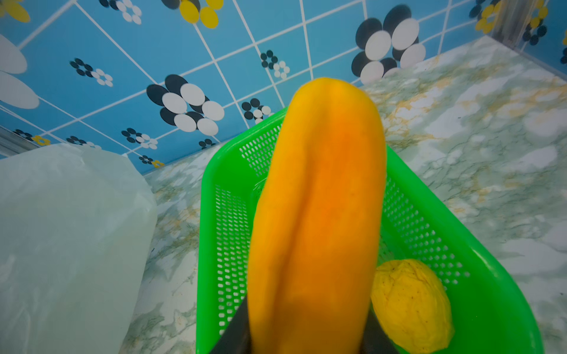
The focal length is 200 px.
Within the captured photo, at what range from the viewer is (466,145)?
29.8cm

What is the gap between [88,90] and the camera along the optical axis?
0.459 meters

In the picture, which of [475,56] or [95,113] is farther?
[95,113]

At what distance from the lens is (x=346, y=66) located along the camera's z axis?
1.503 ft

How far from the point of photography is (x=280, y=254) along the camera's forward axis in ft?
0.206

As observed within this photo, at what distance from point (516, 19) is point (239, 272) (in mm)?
654

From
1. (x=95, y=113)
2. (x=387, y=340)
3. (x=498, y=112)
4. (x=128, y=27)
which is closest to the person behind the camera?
(x=387, y=340)

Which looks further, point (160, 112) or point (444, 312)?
point (160, 112)

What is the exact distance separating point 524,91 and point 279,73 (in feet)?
1.433

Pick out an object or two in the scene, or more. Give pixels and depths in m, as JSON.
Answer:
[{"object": "yellow wrinkled fruit", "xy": [411, 303], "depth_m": 0.171}, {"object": "long yellow-orange fruit", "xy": [319, 199], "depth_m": 0.066}]

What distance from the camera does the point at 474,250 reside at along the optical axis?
0.506 feet

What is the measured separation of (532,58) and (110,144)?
3.390 feet

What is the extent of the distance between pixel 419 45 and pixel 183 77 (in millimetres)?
532

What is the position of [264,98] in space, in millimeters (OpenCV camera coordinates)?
(-88, -176, 504)

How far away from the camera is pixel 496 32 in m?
0.412

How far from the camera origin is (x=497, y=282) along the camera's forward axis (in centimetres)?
14.1

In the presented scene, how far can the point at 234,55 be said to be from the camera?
42.8 centimetres

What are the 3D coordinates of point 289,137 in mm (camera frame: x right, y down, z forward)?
(-3, -11, 70)
